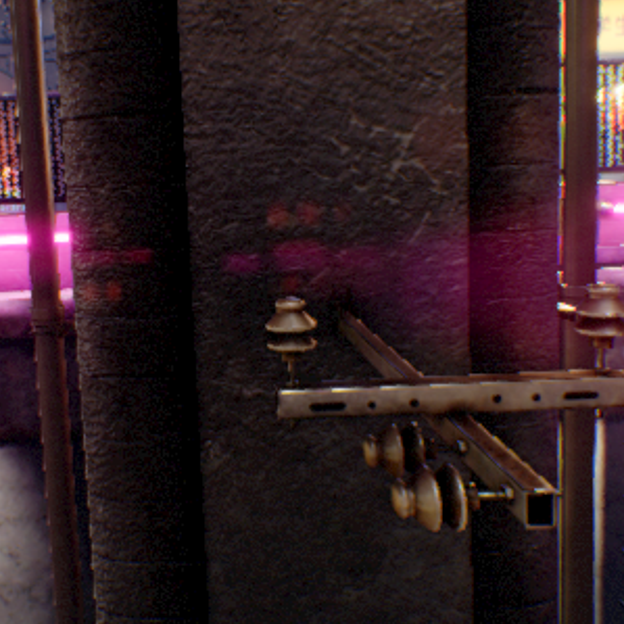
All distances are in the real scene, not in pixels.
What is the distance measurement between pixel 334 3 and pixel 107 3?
132 cm

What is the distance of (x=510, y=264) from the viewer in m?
4.31

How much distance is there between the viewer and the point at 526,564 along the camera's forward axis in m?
4.70

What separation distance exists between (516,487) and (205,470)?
2461mm

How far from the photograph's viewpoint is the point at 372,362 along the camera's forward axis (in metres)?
2.98

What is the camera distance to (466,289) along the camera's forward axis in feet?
12.7

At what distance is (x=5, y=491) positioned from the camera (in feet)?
21.0

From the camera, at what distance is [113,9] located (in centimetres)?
365

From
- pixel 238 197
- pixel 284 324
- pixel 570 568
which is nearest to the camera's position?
pixel 284 324

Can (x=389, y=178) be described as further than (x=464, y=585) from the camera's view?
No

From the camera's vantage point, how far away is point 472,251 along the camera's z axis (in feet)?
13.9

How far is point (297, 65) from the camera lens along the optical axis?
3.51m

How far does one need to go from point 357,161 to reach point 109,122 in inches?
58.0

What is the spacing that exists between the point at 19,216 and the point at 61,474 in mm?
2911

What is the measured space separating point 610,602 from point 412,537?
4.48 meters

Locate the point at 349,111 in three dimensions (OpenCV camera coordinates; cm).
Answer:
(18, -108, 360)

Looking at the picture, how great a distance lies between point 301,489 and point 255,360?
80cm

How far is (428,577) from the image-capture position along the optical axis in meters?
4.16

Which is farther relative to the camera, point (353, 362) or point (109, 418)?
point (109, 418)

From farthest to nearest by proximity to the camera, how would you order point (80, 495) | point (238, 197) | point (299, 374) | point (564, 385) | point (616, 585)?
point (616, 585)
point (80, 495)
point (299, 374)
point (238, 197)
point (564, 385)

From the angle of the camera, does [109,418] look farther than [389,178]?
Yes

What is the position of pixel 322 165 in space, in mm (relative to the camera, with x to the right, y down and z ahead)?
(37, -796, 3630)

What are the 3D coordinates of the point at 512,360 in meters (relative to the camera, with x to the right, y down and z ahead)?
(1.17, 0.27, 4.42)
